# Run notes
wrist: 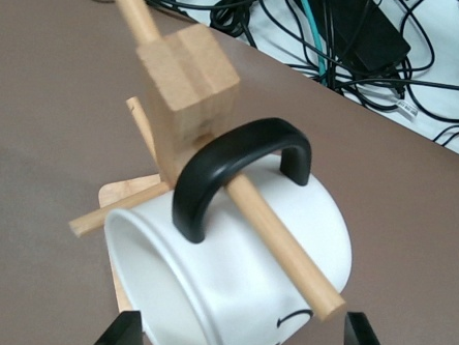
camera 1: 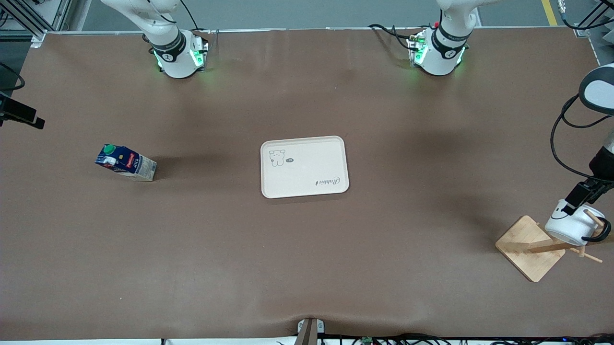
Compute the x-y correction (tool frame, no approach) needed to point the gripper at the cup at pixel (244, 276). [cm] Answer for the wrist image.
Right: 0.1 centimeters, then up: 2.9 centimeters.
